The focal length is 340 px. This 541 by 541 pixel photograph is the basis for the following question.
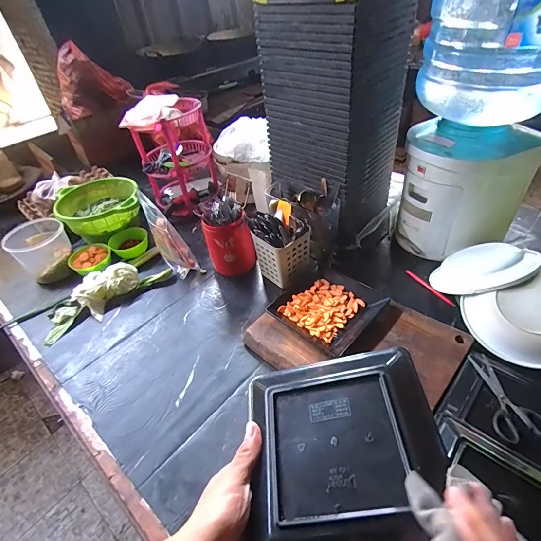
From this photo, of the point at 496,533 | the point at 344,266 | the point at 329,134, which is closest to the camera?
the point at 496,533

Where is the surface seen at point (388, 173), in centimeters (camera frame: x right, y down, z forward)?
(34.0, -27.8, 98.2)

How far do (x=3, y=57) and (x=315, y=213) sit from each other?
2066mm

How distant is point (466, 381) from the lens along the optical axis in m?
0.599

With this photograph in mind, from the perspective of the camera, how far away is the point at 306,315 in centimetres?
73.4

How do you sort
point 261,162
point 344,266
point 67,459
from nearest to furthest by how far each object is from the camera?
point 344,266
point 261,162
point 67,459

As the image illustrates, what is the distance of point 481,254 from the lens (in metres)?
0.752

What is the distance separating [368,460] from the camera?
12.45 inches

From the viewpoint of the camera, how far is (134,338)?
785mm

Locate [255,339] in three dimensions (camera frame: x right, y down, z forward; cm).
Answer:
(-3.2, 14.5, 71.3)

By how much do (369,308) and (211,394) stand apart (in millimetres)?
372

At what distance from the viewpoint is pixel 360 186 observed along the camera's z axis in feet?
2.856

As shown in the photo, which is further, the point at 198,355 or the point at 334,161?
the point at 334,161

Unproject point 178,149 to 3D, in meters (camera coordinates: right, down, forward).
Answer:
(-0.309, -0.409, 1.148)

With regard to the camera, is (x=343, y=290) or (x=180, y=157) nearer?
(x=343, y=290)

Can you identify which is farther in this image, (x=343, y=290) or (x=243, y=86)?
(x=243, y=86)

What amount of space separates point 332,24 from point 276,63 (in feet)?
0.519

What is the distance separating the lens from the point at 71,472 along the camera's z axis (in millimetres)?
1391

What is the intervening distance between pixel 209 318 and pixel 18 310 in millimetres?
537

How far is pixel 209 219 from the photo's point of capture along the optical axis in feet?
2.796

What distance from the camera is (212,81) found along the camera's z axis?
192.6 cm

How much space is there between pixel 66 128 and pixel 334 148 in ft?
4.117

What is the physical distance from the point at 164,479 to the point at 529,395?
61.5 centimetres
